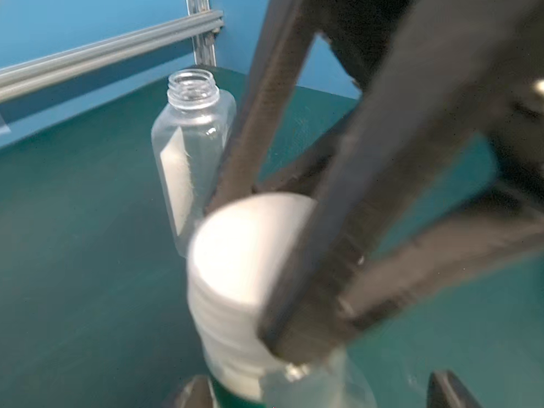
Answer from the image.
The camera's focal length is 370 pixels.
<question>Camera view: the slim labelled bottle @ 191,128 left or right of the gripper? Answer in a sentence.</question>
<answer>The slim labelled bottle @ 191,128 is positioned to the gripper's left.</answer>
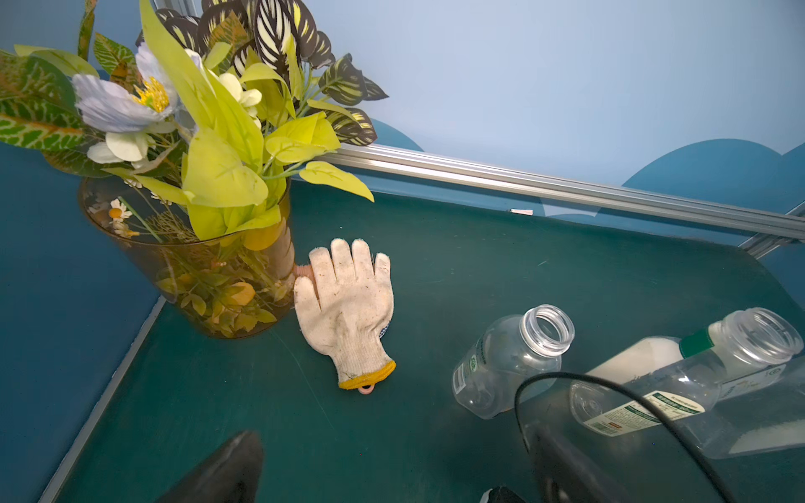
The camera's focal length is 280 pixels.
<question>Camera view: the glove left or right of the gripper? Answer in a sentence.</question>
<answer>The glove is positioned to the gripper's left.</answer>
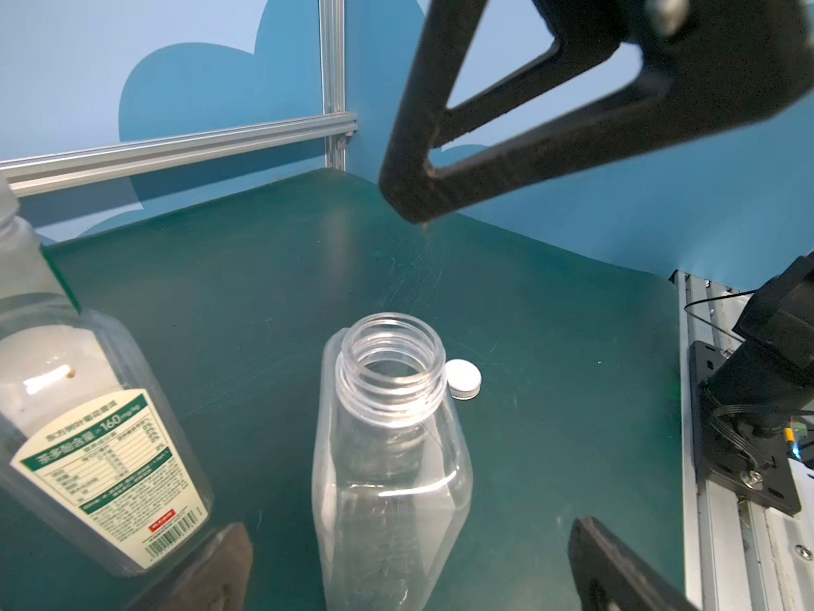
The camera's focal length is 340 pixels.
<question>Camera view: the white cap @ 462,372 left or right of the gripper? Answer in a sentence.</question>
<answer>The white cap @ 462,372 is positioned to the gripper's right.</answer>
